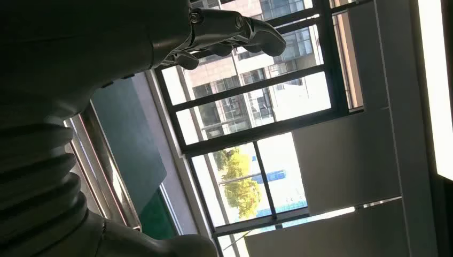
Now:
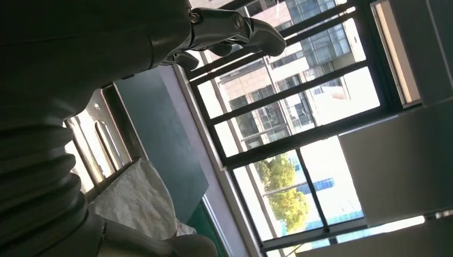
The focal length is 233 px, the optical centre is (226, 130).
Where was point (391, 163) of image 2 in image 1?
[335, 159]
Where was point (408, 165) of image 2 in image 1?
[348, 163]
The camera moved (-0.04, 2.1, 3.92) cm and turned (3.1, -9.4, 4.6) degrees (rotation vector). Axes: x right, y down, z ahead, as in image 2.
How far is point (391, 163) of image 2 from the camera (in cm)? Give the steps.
In image 1: (335, 159)
Lens distortion: small
Without the rotation = (335, 159) rotated by (-3.1, 9.4, -4.6) degrees = (390, 164)
Shift in x = 390 - 391 = -1 px, too small to triangulate
Estimated depth: about 245.1 cm
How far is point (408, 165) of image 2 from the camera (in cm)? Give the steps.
In image 1: (348, 163)
Lens distortion: small
Without the rotation = (348, 163) rotated by (-3.1, 9.4, -4.6) degrees = (406, 168)
Shift in y = 168 - 165 = 3 px, too small to triangulate
Estimated depth: about 241.5 cm
